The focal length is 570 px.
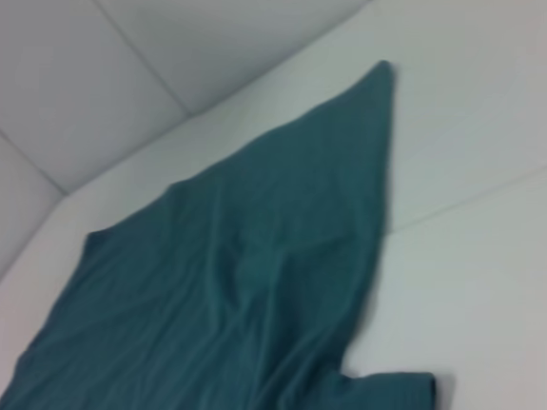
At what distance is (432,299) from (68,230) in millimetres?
853

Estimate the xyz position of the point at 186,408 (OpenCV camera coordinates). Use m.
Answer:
(-0.065, 0.154, 0.438)

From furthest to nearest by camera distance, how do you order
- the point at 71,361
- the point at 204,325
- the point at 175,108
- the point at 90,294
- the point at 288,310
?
the point at 175,108 > the point at 90,294 > the point at 71,361 > the point at 204,325 > the point at 288,310

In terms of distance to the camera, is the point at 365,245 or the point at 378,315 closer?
the point at 378,315

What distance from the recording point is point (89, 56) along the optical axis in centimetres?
107.2

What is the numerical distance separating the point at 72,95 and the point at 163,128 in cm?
18.2

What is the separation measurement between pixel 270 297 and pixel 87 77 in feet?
2.586

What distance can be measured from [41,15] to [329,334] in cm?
89.9

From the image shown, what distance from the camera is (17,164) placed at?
1244 millimetres

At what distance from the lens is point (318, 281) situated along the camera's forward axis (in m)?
0.451

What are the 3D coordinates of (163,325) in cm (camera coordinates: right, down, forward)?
(-10.7, 11.8, 56.5)

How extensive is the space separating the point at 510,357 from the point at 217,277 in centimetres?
32.0

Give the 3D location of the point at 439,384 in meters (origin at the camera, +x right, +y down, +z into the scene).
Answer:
(0.090, 0.097, 0.310)

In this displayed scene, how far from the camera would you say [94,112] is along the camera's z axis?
3.772ft

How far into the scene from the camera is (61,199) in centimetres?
130.6

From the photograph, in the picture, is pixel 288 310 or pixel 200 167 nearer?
pixel 288 310

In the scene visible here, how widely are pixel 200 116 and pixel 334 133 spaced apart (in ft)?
1.635

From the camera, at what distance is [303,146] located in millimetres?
664

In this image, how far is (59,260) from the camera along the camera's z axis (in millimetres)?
968

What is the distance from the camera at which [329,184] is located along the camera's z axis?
559 millimetres

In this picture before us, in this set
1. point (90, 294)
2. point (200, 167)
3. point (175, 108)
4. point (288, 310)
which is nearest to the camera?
point (288, 310)

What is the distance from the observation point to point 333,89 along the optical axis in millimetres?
747
